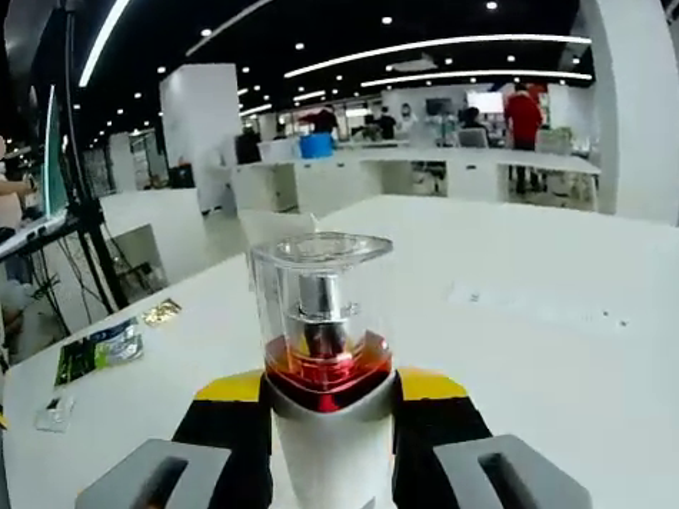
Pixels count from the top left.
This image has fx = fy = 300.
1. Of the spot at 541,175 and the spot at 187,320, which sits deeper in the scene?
the spot at 541,175
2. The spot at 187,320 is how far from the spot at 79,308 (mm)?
1561 millimeters
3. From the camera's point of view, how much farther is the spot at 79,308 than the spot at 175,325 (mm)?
865 millimeters
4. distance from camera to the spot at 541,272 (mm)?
415 millimeters
